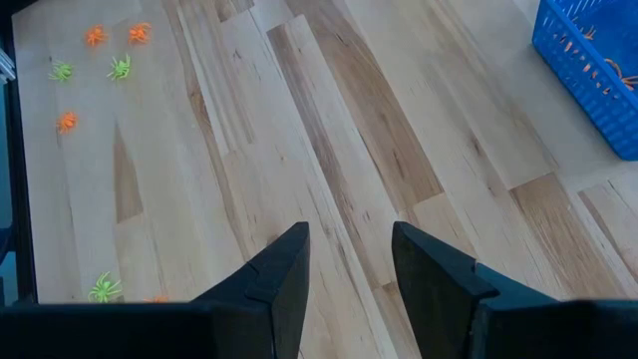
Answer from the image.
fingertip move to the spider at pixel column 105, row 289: Left: 224 mm / down: 153 mm / forward: 158 mm
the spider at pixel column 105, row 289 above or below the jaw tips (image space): Below
